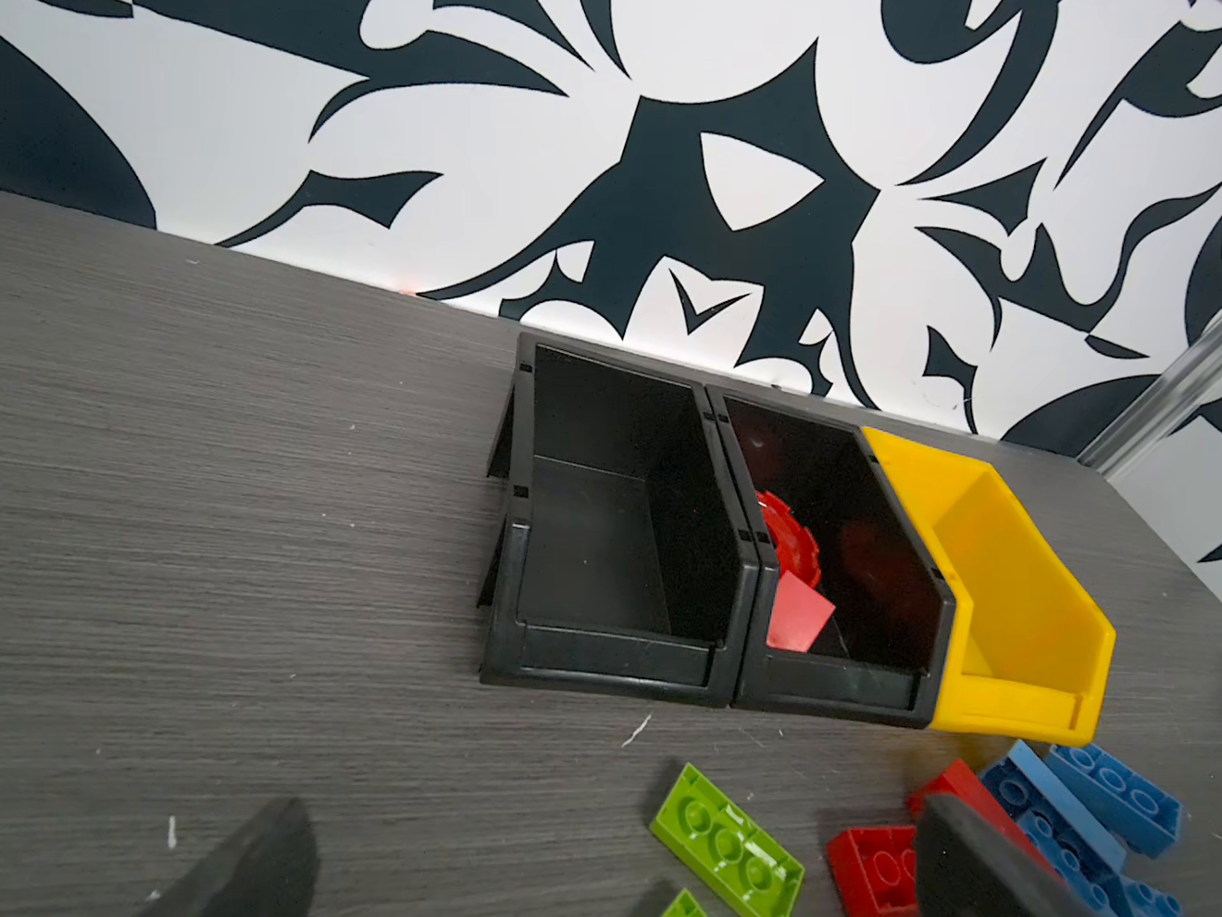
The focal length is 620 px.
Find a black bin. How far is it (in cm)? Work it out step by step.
Position in the image: (617, 588)
Opposite edges: (605, 691), (639, 367)
Size in the image = √((639 − 605)² + (691 − 367)²) = 326 px
Actual size ≈ 18.8 cm
Distance = focal length × actual size / size in the image = 620 × 18.8 / 326 = 35.8 cm
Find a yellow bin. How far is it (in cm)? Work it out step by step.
Position in the image: (1031, 642)
Opposite edges: (973, 458), (1035, 739)
Size in the image = √((1035 − 973)² + (739 − 458)²) = 288 px
Actual size ≈ 19.1 cm
Distance = focal length × actual size / size in the image = 620 × 19.1 / 288 = 41.1 cm
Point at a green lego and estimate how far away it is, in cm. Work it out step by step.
Position in the image: (704, 827)
Opposite edges: (705, 882), (757, 826)
Size in the image = √((757 − 705)² + (882 − 826)²) = 76 px
Actual size ≈ 3.3 cm
Distance = focal length × actual size / size in the image = 620 × 3.3 / 76 = 26.9 cm
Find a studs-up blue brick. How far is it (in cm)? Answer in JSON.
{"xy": [1117, 793], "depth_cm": 36.0}
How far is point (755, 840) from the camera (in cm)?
27.5
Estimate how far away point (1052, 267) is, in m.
0.624
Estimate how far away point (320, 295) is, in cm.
46.7
